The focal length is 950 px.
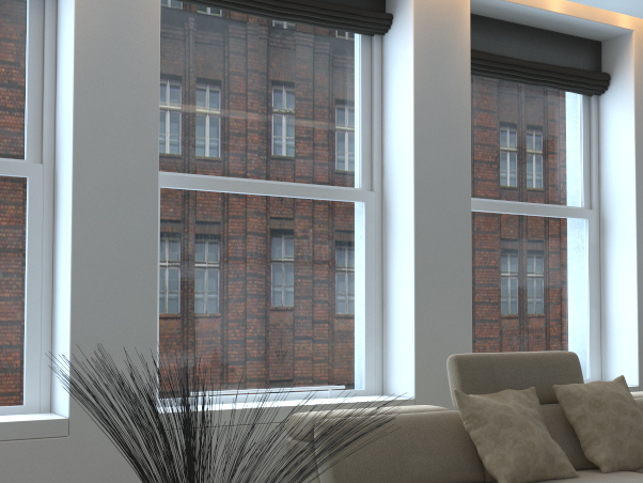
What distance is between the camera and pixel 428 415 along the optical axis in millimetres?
4191

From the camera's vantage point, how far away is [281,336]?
5.13 m

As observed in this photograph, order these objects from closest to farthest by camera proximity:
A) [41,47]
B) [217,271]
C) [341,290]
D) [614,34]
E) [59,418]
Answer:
[59,418] → [41,47] → [217,271] → [341,290] → [614,34]

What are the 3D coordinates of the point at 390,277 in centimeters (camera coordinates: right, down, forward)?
(39, 20, 539)

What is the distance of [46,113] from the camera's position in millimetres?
4627

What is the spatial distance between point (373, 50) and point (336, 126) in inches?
20.5

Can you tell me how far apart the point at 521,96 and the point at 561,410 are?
7.81 feet

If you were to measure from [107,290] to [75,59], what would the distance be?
1.05m

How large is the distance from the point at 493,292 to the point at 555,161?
3.42ft

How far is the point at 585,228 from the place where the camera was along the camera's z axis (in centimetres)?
627

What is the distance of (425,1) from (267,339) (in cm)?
208

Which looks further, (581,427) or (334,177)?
(334,177)

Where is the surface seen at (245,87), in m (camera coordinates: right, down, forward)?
(-0.41, -0.83, 5.18)

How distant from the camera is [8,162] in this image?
453 centimetres

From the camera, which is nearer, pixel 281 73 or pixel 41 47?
pixel 41 47

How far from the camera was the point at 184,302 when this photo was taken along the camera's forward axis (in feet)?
16.0

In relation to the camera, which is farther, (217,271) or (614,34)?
(614,34)

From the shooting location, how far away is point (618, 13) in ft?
20.0

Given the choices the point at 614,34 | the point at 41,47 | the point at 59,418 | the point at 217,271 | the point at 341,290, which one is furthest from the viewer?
the point at 614,34

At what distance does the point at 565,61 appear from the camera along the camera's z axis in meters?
6.22

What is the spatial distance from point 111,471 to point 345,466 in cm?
115

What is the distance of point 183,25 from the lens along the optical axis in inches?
198

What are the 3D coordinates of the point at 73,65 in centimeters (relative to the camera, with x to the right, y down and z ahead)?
(-111, -79, 438)
